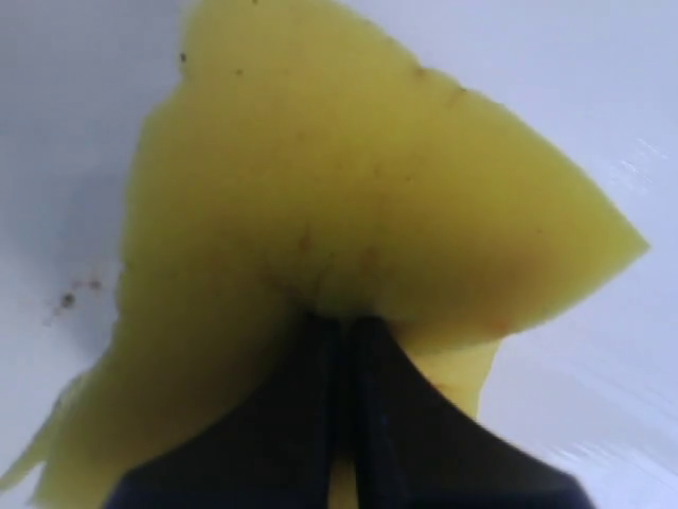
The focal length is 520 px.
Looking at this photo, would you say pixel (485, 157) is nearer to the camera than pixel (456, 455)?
no
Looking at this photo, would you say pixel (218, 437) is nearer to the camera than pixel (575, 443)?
yes
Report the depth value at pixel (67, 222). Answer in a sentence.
I'd estimate 5.6 inches.
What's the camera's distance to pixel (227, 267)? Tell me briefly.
About 5.1 inches.
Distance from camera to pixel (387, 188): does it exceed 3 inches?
yes
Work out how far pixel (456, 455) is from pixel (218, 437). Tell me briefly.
About 1.2 inches apart.
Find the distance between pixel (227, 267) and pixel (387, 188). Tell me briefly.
Looks like 1.8 inches.
